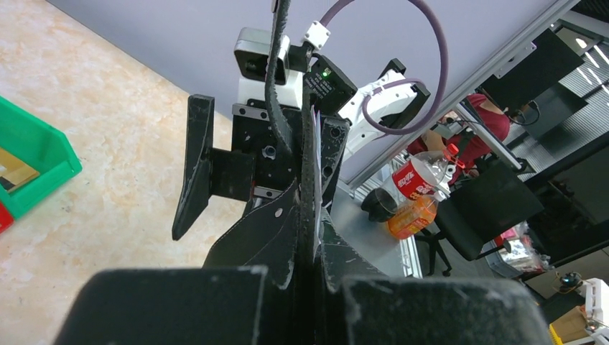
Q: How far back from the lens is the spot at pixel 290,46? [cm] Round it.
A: 25 centimeters
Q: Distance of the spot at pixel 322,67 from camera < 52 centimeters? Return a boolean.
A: true
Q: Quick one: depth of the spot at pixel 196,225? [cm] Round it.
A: 60 centimeters
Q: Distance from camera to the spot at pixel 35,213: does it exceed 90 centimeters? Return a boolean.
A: false
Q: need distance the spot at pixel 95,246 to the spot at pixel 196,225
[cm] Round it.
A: 17 centimeters
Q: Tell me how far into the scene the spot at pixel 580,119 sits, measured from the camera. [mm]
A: 3989 millimeters
